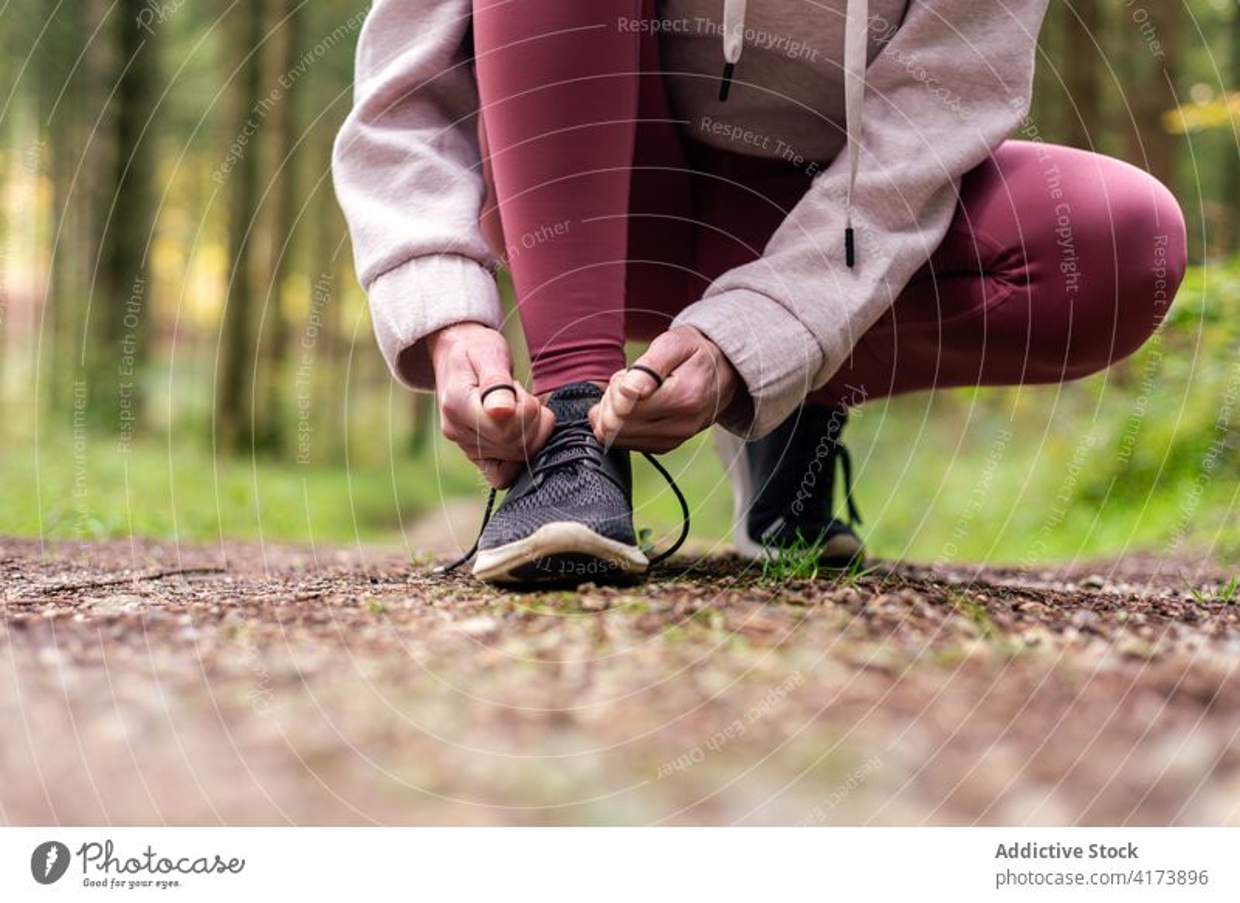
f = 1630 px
**Question:** is the camera less than 50 cm away from the white shoe sole at pixel (560, 556)
**Answer:** no

**Question:** closer to camera: the black shoe at pixel (568, 510) or the spot at pixel (752, 508)?
**Answer:** black shoe at pixel (568, 510)

**Question:** The spot at pixel (778, 11) vs the spot at pixel (304, 686): how much deeper into the scene is the first? Give it in centimetres. Round it.
**Answer:** 30

**Question:** Distance between the white shoe sole at pixel (560, 556) and the hoodie cuff at pixel (758, 357) please
Give it in centimetres. Round it.
**Answer:** 17

**Question:** What's the range from the camera to the hoodie cuff at pixel (758, 357)? Give it in centimetres. Round it.
**Answer:** 99

**Question:** What's the distance to the spot at pixel (704, 381) from the camera position? Give it in centimetres. Round it.
**Answer:** 97

**Question:** how far the spot at pixel (778, 11) from the black shoe at pixel (568, 510)
Give it in centimetres. Round it.
**Answer:** 39

